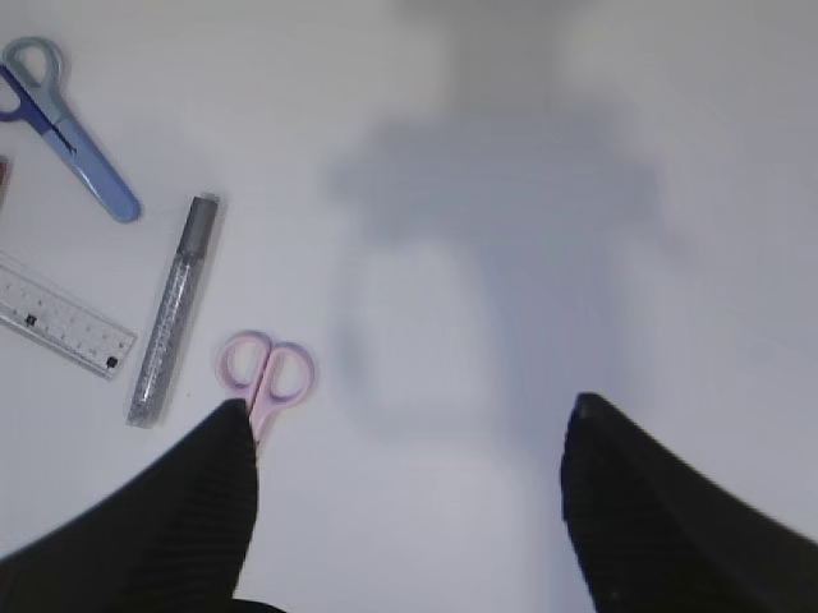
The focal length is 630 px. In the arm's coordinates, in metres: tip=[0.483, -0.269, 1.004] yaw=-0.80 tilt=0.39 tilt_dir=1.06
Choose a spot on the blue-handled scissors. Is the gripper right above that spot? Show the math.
Blue-handled scissors: pixel (44, 109)
Spot straight below the gripper: (444, 308)
Error right in the picture: about -0.223 m
Error up in the picture: about 0.109 m
Picture right, in the arm's axes = (cos(yaw), sin(yaw)) = (cos(-0.80), sin(-0.80)) = (0.697, -0.717)
Picture up, in the arm's axes = (-sin(yaw), cos(yaw)) = (0.717, 0.697)
Move = error right * picture right + error up * picture up = -0.223 * (0.697, -0.717) + 0.109 * (0.717, 0.697) = (-0.077, 0.236) m
New position = tip + move = (0.483, -0.269) + (-0.077, 0.236) = (0.406, -0.033) m
Length of the move = sqrt((-0.077)^2 + 0.236^2) = 0.248 m
Lined up (within 0.02 m)? 0.248 >= 0.02, so no
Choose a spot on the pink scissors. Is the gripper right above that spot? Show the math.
Pink scissors: pixel (265, 402)
Spot straight below the gripper: (444, 308)
Error right in the picture: about -0.096 m
Error up in the picture: about -0.052 m
Picture right, in the arm's axes = (cos(yaw), sin(yaw)) = (cos(-0.80), sin(-0.80)) = (0.697, -0.717)
Picture up, in the arm's axes = (-sin(yaw), cos(yaw)) = (0.717, 0.697)
Move = error right * picture right + error up * picture up = -0.096 * (0.697, -0.717) + (-0.052) * (0.717, 0.697) = (-0.104, 0.033) m
New position = tip + move = (0.483, -0.269) + (-0.104, 0.033) = (0.379, -0.236) m
Length of the move = sqrt((-0.104)^2 + 0.033^2) = 0.109 m
Lined up (within 0.02 m)? 0.109 >= 0.02, so no
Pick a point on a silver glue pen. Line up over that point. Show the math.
Silver glue pen: pixel (185, 271)
Spot straight below the gripper: (444, 308)
Error right in the picture: about -0.139 m
Error up in the picture: about 0.019 m
Picture right, in the arm's axes = (cos(yaw), sin(yaw)) = (cos(-0.80), sin(-0.80)) = (0.697, -0.717)
Picture up, in the arm's axes = (-sin(yaw), cos(yaw)) = (0.717, 0.697)
Move = error right * picture right + error up * picture up = -0.139 * (0.697, -0.717) + 0.019 * (0.717, 0.697) = (-0.083, 0.113) m
New position = tip + move = (0.483, -0.269) + (-0.083, 0.113) = (0.400, -0.156) m
Length of the move = sqrt((-0.083)^2 + 0.113^2) = 0.140 m
Lined up already (within 0.02 m)? 0.140 >= 0.02, so no
